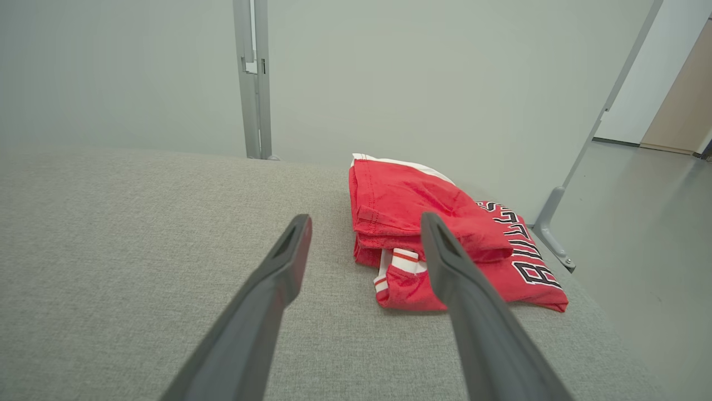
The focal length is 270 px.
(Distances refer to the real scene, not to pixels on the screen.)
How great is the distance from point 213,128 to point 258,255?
631 mm

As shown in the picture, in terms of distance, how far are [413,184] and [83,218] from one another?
14.28 inches

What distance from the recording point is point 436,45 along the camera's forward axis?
0.69 meters

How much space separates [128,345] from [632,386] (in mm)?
402

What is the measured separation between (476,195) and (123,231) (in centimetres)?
50.7

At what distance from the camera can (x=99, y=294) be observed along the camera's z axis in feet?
0.70

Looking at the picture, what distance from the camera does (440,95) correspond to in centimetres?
75.1

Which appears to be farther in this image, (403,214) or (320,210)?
(320,210)

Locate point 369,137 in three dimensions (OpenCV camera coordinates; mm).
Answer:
(37, -184, 806)

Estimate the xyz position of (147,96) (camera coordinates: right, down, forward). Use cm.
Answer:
(-55.7, -27.7, 70.9)

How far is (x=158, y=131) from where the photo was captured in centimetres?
75.7

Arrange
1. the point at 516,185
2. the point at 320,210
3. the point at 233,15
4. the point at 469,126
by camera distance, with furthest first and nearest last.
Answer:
the point at 516,185 > the point at 469,126 > the point at 233,15 > the point at 320,210

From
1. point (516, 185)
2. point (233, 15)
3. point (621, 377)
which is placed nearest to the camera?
point (621, 377)

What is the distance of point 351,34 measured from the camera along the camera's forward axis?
66.8 centimetres

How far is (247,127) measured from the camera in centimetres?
76.8

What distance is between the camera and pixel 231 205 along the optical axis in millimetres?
335

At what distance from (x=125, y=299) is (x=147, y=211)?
0.406 ft

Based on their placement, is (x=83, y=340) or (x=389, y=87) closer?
(x=83, y=340)

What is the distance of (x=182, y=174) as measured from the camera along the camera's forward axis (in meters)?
0.40

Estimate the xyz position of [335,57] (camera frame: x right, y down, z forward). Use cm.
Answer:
(-5.5, -36.6, 69.4)

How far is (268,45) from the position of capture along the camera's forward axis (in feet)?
2.21

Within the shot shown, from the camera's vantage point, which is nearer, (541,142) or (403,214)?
(403,214)

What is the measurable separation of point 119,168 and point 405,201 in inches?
16.21
